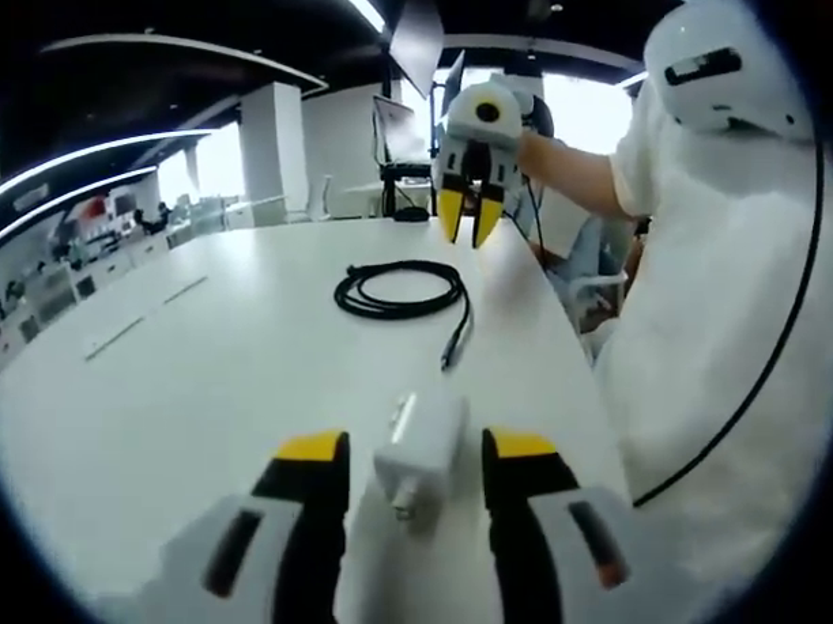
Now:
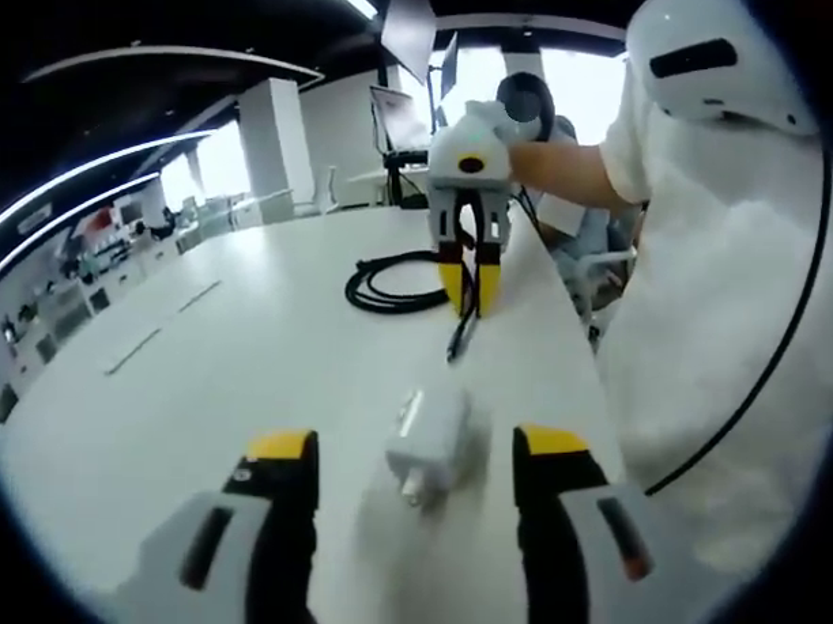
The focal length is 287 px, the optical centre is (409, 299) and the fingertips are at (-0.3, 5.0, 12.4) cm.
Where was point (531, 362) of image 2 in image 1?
[526, 371]
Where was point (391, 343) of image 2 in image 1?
[381, 348]
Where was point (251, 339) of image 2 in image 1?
[234, 335]
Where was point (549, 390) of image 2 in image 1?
[545, 399]
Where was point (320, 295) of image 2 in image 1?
[309, 298]
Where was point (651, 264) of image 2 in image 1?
[653, 270]
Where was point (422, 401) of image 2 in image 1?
[415, 405]
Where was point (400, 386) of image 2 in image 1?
[391, 391]
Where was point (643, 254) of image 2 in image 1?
[645, 263]
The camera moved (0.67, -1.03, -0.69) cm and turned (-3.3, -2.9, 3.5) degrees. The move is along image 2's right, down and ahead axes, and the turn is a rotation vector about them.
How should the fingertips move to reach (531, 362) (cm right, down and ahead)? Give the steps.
Same point in image 1: (526, 371)
Lens distortion: small
Without the rotation = (526, 371) rotated by (3.3, 2.9, -3.5) degrees = (546, 347)
Shift in x = 546 − 531 = 15 px
Pixels from centre = 546 − 409 = 137 px
Depth = (focal length × move right − pixels from centre × move ahead) / shift = (287 × 0.67 − 137 × (-0.69)) / 15 = (192.29 − (-94.53)) / 15 = 286.82 / 15 = 19.1 cm
Right of the camera ≈ 8.8 cm
Down from the camera ≈ 4.5 cm
Offset = (right, down, depth) − fingertips = (8.8, 4.5, 19.1) − (-0.3, 5.0, 12.4) = (9.1, -0.5, 6.7) cm
Between the fingers? no
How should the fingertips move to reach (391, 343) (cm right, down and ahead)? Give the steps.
Same point in image 1: (381, 348)
Lens distortion: small
Without the rotation = (381, 348) rotated by (3.3, 2.9, -3.5) degrees = (398, 332)
Shift in y = 332 − 343 = -11 px
Pixels from centre = 332 − 299 = 33 px
Depth = (focal length × move down − pixels from centre × move ahead) / shift = (287 × (-1.03) − 33 × (-0.69)) / (-11) = (-295.61 − (-22.77)) / (-11) = -272.84 / (-11) = 24.8 cm
Right of the camera = (x − centre x) × depth / focal length = (391 − 409) × 24.8 / 287 = -1.6 cm
Down from the camera = (y − centre y) × depth / focal length = (343 − 299) × 24.8 / 287 = 3.8 cm
Offset = (right, down, depth) − fingertips = (-1.6, 3.8, 24.8) − (-0.3, 5.0, 12.4) = (-1.3, -1.2, 12.4) cm
Between the fingers? no
